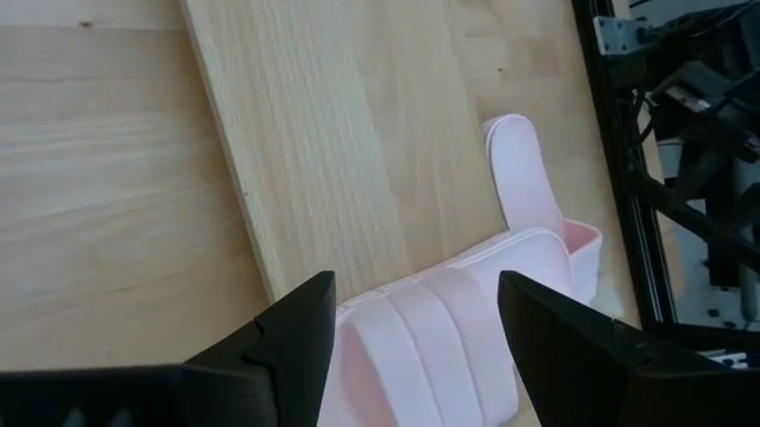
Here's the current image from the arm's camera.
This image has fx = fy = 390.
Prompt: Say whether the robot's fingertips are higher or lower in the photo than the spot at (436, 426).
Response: In the photo, the robot's fingertips appear higher than the spot at (436, 426).

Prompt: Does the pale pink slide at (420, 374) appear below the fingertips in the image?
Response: Yes.

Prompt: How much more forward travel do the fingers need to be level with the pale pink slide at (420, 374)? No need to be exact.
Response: 0.05 m ahead.

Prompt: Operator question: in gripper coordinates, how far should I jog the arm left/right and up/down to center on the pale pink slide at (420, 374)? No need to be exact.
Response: Shift 0.01 m right and 0.08 m down.

